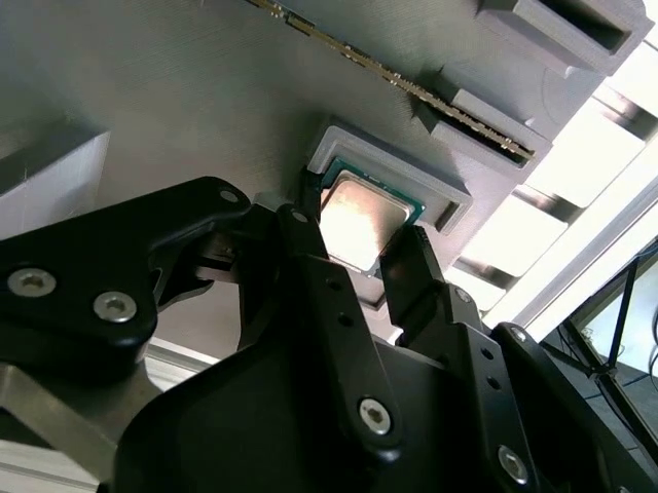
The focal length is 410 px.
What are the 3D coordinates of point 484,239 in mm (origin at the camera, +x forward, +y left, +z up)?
(174, -67, 2)

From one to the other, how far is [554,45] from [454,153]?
4.4 cm

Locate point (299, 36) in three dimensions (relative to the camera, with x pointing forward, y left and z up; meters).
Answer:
(0.127, 0.009, 0.065)

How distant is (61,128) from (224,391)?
0.420 feet

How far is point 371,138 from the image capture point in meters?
0.14

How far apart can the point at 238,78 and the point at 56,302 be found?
3.79 inches

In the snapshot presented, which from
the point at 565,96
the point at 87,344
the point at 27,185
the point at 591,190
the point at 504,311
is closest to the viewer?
the point at 87,344

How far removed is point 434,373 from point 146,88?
4.95 inches

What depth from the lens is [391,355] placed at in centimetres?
8.5

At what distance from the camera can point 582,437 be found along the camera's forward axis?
8.5 cm

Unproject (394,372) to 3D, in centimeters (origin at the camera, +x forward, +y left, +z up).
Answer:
(8.2, -1.3, -2.6)

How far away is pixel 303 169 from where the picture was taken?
14.3cm

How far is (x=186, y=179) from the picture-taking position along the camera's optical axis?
15.3 cm

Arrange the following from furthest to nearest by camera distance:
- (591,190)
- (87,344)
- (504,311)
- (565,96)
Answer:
(504,311) > (591,190) > (565,96) > (87,344)

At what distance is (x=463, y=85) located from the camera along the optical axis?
13.3 centimetres

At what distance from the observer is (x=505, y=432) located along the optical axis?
0.07 metres

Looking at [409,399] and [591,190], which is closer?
[409,399]

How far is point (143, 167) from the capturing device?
0.15m

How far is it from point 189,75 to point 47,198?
0.194 ft

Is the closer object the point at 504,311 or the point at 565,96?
the point at 565,96

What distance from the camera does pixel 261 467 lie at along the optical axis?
56 mm

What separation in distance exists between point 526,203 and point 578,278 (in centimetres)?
5.1

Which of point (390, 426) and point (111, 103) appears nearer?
point (390, 426)
